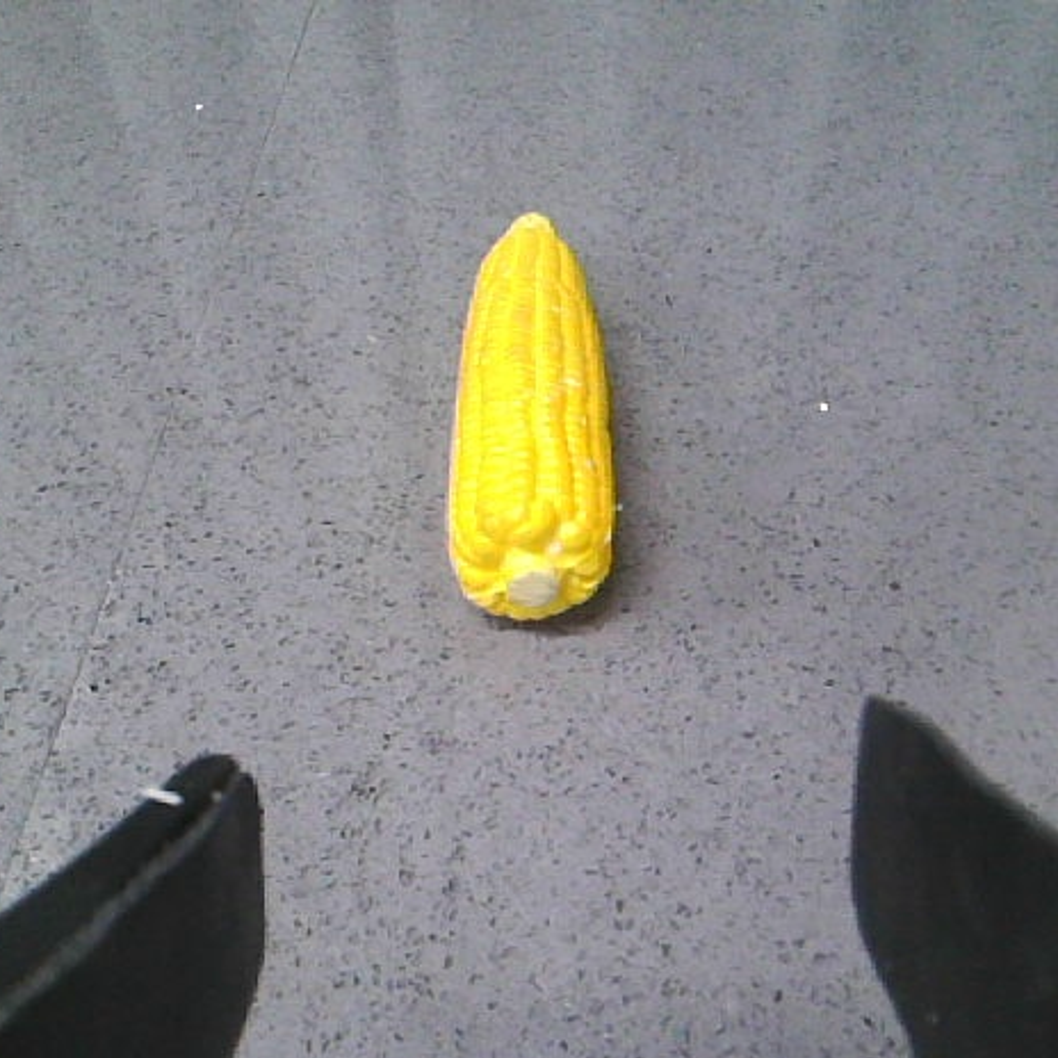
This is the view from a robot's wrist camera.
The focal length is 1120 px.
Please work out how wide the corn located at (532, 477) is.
Around 4.4 cm
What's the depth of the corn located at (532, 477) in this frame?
Around 30.0 cm
